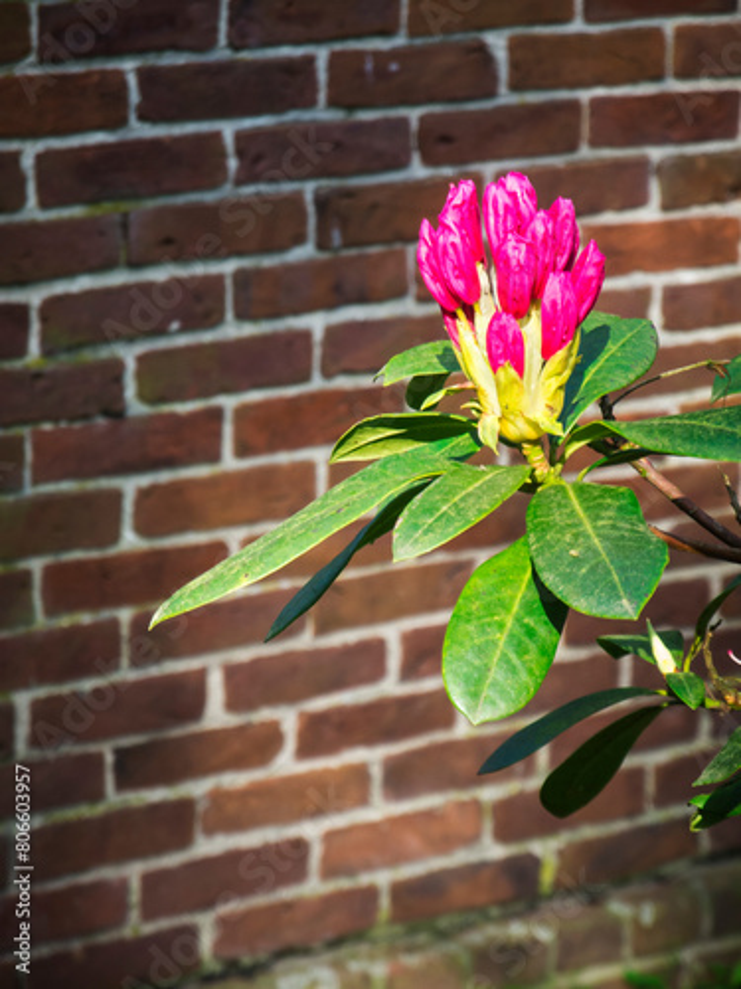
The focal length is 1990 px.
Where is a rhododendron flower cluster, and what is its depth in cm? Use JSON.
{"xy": [512, 301], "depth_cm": 95.5}
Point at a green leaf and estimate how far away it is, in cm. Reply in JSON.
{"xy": [317, 525], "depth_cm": 94.4}
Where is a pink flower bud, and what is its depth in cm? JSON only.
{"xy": [558, 313], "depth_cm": 95.5}
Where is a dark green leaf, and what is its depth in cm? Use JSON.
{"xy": [500, 637], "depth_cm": 92.7}
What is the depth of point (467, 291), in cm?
96.7
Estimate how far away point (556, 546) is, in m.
0.921
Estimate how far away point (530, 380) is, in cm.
97.6
